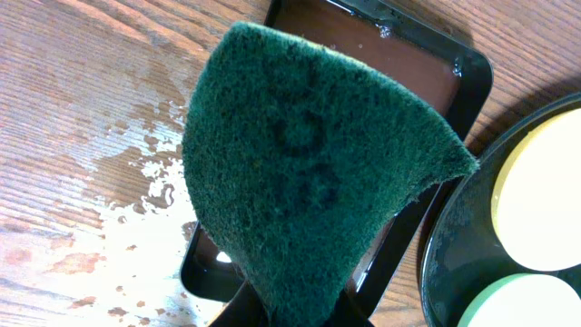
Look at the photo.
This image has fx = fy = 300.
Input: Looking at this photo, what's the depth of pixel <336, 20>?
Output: 9.5 in.
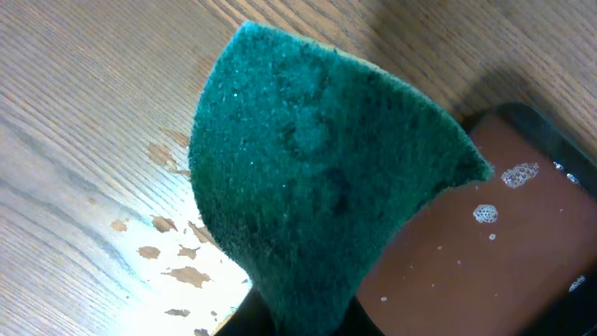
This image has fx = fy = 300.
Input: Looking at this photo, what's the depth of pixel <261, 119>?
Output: 2.6 in.
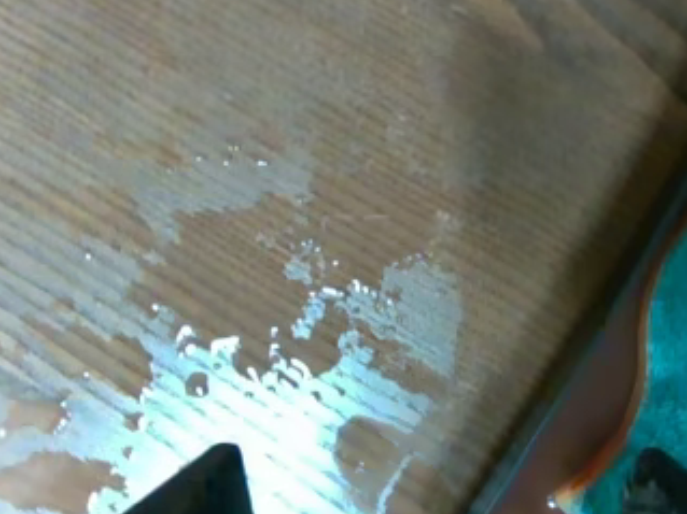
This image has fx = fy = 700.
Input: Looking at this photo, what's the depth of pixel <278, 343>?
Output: 9.6 in.
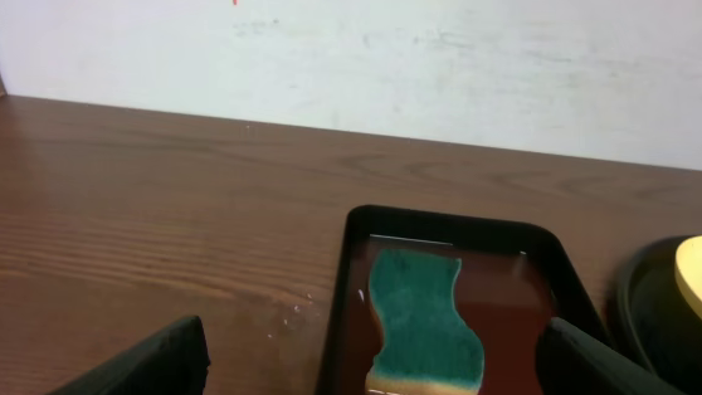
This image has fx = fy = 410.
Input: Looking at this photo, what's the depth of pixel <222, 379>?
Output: 10.5 in.
